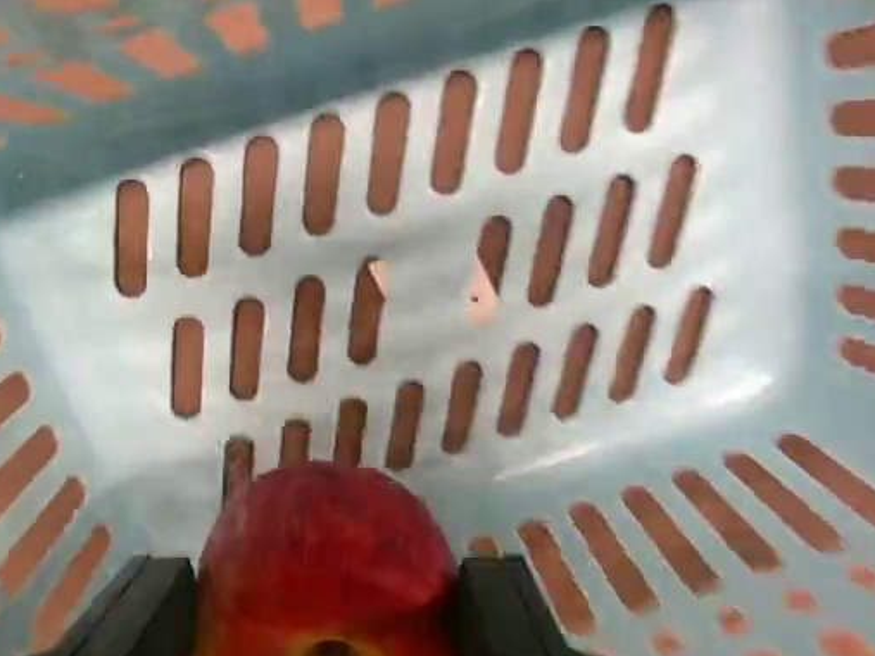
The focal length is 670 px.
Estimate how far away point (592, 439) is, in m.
0.256
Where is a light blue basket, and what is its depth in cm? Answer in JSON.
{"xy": [385, 289], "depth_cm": 23.0}
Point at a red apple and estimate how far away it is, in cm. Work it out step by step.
Location: (323, 608)
Endpoints: (199, 616), (442, 616)
Apparent span = 442 - 199 = 243 px
Real span ≈ 4.8 cm
Depth = focal length × real span / apparent span = 670 × 4.8 / 243 = 13.2 cm
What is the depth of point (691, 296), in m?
0.239
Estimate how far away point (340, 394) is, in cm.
24.3
